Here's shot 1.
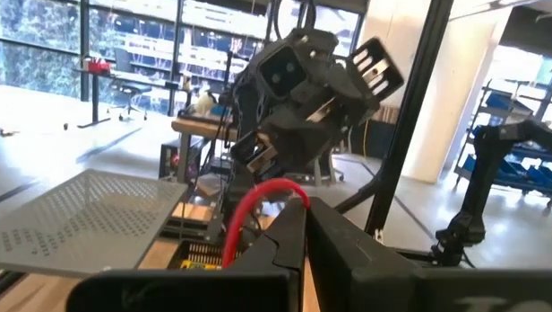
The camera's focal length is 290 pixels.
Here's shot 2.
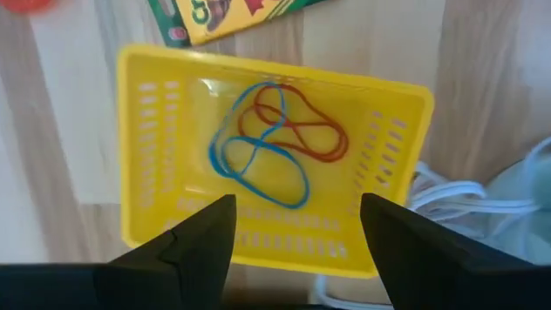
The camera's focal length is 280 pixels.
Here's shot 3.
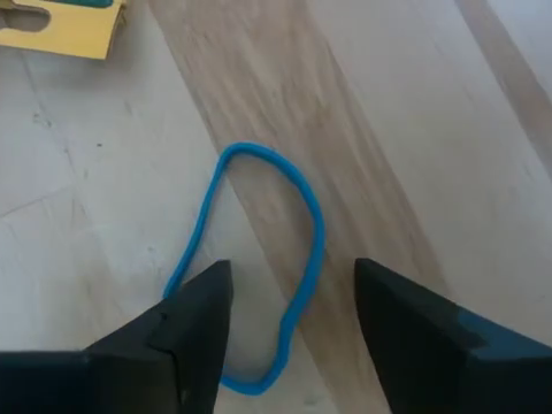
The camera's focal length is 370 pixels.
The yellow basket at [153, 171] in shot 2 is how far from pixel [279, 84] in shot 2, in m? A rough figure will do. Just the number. 0.1
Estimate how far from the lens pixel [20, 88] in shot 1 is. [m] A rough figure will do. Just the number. 4.2
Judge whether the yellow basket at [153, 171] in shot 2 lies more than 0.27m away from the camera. no
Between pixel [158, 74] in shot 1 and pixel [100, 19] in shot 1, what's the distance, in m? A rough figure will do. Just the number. 1.0
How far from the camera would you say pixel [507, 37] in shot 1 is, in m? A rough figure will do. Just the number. 3.9
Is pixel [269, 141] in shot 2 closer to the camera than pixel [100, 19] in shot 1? yes
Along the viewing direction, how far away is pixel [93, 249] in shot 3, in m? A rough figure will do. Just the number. 0.1
